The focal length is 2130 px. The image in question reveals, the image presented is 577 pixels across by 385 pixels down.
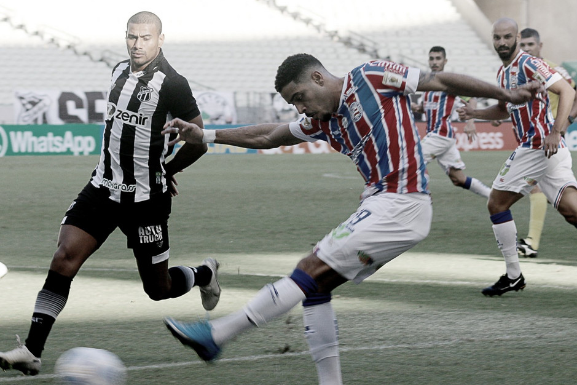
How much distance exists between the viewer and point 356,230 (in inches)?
354

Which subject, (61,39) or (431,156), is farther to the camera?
(61,39)

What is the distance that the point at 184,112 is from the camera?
1130 centimetres

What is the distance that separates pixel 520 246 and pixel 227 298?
216 inches

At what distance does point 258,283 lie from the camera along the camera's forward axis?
16.7 metres

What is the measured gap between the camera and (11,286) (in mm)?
16323

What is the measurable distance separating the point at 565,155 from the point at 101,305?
404 cm

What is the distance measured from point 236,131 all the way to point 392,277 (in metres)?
6.95

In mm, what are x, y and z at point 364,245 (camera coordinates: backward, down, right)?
(-8945, 223, 320)

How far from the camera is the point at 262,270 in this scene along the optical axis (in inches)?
715

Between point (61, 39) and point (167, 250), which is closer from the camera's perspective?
point (167, 250)

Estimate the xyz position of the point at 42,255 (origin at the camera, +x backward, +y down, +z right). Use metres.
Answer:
(-20.21, 0.60, -2.34)

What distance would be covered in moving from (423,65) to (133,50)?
68.3 m

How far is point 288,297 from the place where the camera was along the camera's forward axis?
878cm

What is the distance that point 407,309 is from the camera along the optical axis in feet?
46.4

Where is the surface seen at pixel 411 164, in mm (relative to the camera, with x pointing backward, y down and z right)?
(-9312, -122, 538)

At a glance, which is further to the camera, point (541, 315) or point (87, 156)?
point (87, 156)

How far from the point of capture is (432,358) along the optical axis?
435 inches

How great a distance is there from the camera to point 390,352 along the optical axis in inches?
448

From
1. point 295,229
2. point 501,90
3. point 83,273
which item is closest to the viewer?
point 501,90

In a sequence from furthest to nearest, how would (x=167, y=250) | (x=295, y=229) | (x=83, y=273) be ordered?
(x=295, y=229) > (x=83, y=273) > (x=167, y=250)

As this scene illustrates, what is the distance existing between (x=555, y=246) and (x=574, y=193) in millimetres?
5935

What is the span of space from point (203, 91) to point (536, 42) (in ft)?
158
